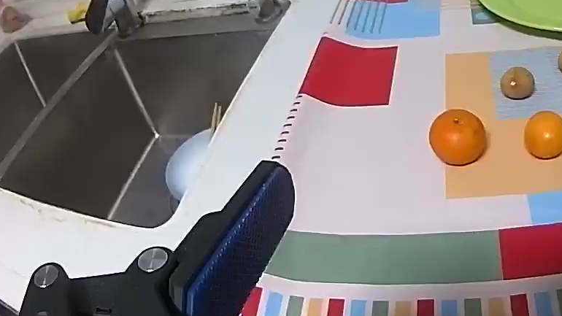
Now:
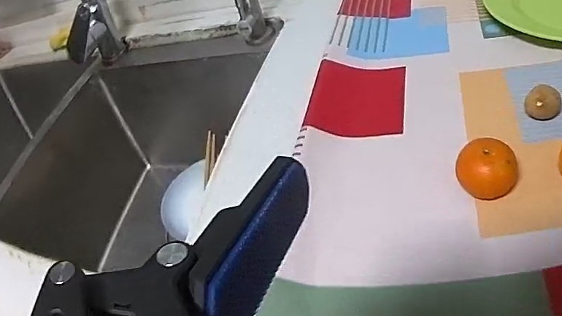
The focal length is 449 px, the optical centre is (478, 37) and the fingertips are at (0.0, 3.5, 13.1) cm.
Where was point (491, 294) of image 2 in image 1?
[449, 248]
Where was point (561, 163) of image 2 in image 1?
[526, 137]
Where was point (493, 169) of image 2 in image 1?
[462, 137]
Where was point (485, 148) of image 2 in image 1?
[456, 117]
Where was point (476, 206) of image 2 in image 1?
[445, 170]
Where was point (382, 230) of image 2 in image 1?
[359, 187]
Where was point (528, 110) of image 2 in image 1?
[504, 89]
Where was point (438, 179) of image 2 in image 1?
[415, 145]
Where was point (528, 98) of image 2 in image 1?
[503, 78]
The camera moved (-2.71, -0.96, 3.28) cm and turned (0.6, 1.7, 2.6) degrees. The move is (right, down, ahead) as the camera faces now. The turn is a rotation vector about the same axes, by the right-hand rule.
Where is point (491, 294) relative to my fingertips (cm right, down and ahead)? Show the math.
Match in image 1: (449, 248)
Lens distortion: too large to triangulate
Estimated depth ~ 22.1 cm
Right of the camera ~ 0.7 cm
Down from the camera ~ 14.3 cm
From the fingertips = (right, down, depth) - fingertips = (0.7, 14.3, 22.1) - (0.0, 3.5, 13.1) = (0.7, 10.8, 9.0) cm
If I closed now, would that point be between the fingertips? no
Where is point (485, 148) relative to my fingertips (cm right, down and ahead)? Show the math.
Match in image 1: (456, 117)
Lens distortion: small
Corrected for the turn = (456, 117) rotated by (-0.6, -1.7, -2.6) degrees = (446, 123)
Parallax in x = 446 - 485 = -39 px
Pixels from centre = 446 - 478 = -32 px
Depth = (focal length * move right - pixels from centre * move ahead) / parallax = (449 * (-2.71) - (-32) * 3.28) / (-39) = (-1216.79 - (-104.96)) / (-39) = -1111.83 / (-39) = 28.5 cm
Right of the camera = (x - centre x) * depth / focal length = (485 - 478) * 28.5 / 449 = 0.4 cm
Down from the camera = (y - centre y) * depth / focal length = (148 - 37) * 28.5 / 449 = 7.0 cm
From the fingertips = (right, down, depth) - fingertips = (0.4, 7.0, 28.5) - (0.0, 3.5, 13.1) = (0.4, 3.5, 15.4) cm
If I closed now, would that point be between the fingertips? no
